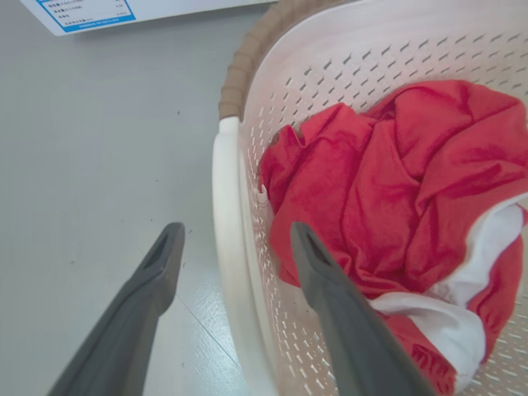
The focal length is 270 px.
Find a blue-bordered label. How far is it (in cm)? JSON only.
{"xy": [76, 14], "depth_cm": 22.6}
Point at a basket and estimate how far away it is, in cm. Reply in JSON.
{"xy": [330, 53], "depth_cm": 16.5}
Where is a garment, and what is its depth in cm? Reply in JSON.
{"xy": [403, 177], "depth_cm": 19.1}
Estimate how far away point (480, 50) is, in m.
0.174
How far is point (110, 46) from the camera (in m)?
0.295
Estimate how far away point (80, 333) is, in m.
0.266
